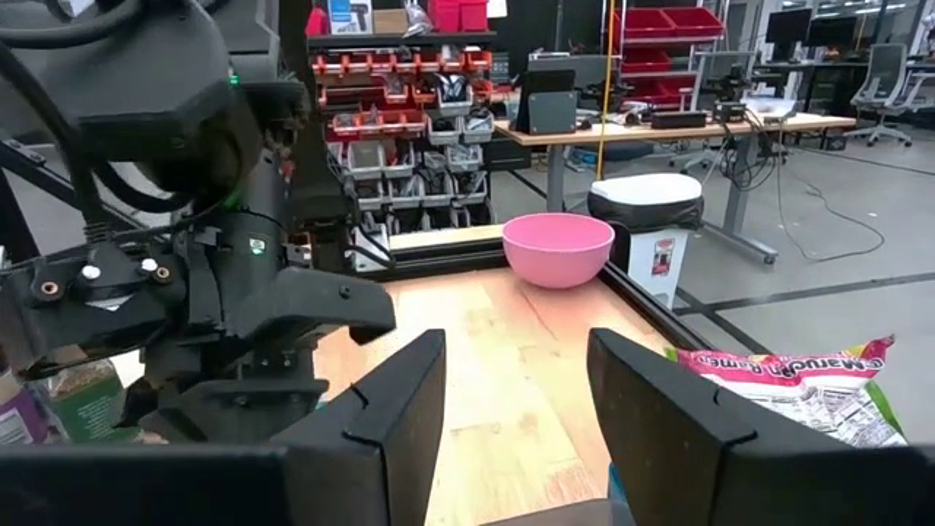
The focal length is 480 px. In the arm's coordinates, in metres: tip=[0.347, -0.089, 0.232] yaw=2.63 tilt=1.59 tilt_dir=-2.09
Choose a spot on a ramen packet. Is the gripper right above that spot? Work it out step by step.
Ramen packet: pixel (820, 389)
Going straight down, the gripper lands: below the image
Error right in the image ≈ 0.185 m
Error up in the image ≈ 0.132 m
Image right, in the arm's axes = (cos(yaw), sin(yaw)) = (cos(2.63), sin(2.63)) = (-0.872, 0.490)
Image up, in the arm's axes = (-sin(yaw), cos(yaw)) = (-0.490, -0.872)
Move = error right * image right + error up * image up = 0.185 * (-0.872, 0.490) + 0.132 * (-0.490, -0.872) = (-0.226, -0.024) m
Target = tip + move = (0.347, -0.089) + (-0.226, -0.024) = (0.121, -0.113) m
Distance to move = sqrt((-0.226)^2 + (-0.024)^2) = 0.227 m
Lined up (within 0.02 m)? 0.227 >= 0.02, so no
